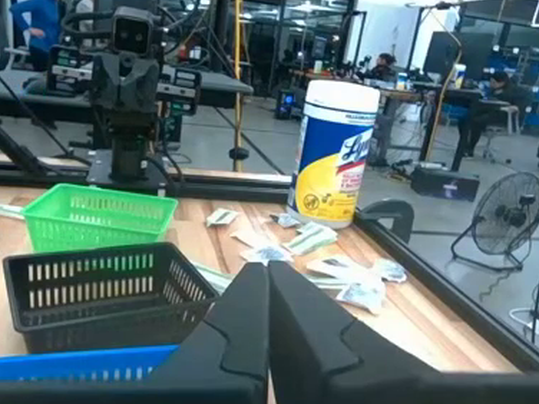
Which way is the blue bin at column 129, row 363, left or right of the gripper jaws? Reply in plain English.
In this image, the blue bin at column 129, row 363 sits on the gripper's left.
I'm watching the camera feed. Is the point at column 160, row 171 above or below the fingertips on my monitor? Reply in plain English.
In the picture, the point at column 160, row 171 is above the fingertips.
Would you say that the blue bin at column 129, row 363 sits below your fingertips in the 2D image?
Yep.
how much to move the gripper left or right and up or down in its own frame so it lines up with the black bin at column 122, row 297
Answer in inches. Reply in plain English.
The in-plane displacement from the gripper axis to the black bin at column 122, row 297 amounts to 4.3 inches left and 7.4 inches down.
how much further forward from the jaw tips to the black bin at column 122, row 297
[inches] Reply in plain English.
Measured along the approach axis, the fingertips are short of the black bin at column 122, row 297 by 11.5 inches.
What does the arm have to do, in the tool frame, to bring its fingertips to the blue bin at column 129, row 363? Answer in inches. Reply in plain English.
Using the gripper's own axes, the move from the fingertips to the blue bin at column 129, row 363 is 2.8 inches left, 5.8 inches down and 5.8 inches forward.
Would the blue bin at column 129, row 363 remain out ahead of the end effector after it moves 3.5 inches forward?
yep
